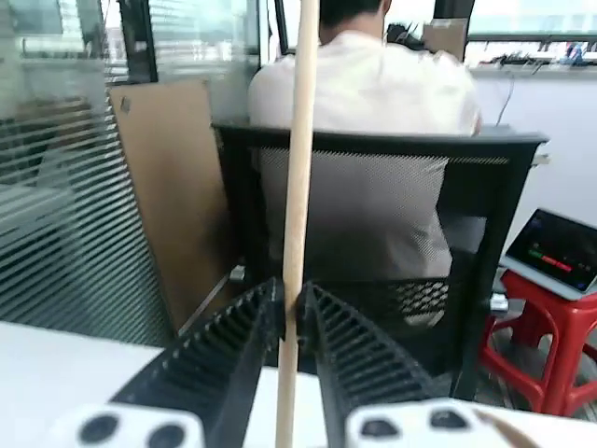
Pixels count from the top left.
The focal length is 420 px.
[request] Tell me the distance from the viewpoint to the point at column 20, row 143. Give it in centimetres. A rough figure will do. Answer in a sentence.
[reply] The point at column 20, row 143 sits about 90 cm away.
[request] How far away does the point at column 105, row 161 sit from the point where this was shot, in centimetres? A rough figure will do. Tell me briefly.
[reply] Around 112 cm.
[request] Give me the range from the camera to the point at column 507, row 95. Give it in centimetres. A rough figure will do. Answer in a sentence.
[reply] It's roughly 181 cm from the lens.
